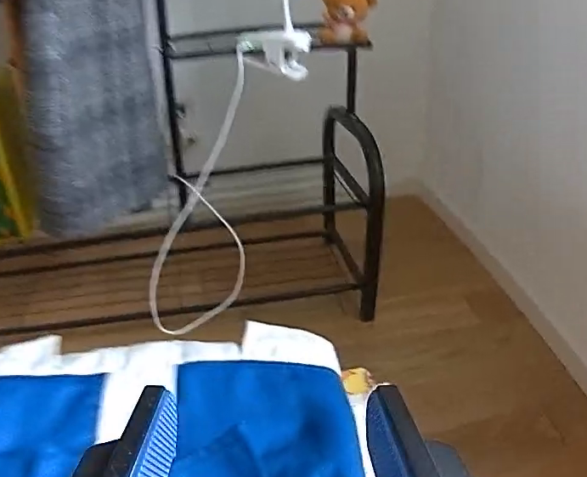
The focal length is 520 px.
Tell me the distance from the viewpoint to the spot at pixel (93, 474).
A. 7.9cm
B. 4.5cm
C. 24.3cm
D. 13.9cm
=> A
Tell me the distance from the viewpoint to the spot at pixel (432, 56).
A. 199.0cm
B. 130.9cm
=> B
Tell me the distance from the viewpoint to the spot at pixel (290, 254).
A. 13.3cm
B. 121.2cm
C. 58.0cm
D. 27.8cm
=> B
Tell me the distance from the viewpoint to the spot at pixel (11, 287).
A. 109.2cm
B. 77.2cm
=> A
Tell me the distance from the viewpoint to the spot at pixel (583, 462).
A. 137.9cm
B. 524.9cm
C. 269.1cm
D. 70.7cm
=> D
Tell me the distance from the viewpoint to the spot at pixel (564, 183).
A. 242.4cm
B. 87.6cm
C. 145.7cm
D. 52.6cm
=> B
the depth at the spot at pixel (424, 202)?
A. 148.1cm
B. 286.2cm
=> A
